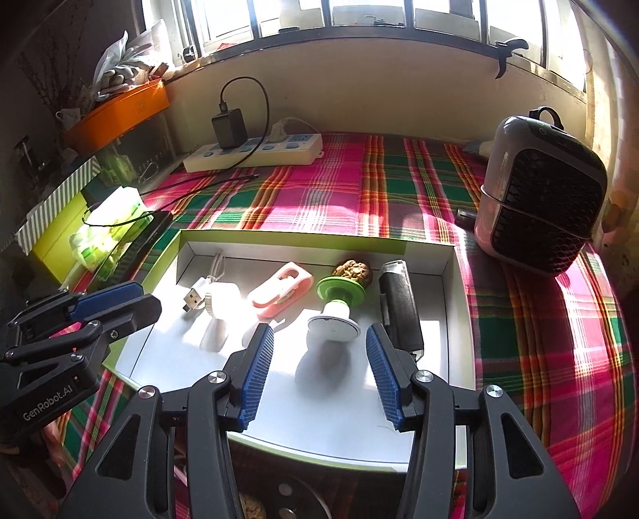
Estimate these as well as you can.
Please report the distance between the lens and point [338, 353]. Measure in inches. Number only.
6.1
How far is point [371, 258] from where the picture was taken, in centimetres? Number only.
18.5
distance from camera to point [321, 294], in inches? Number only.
6.5
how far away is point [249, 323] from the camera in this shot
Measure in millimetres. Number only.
176
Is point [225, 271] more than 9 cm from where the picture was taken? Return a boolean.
true
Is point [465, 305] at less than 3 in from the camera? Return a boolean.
false
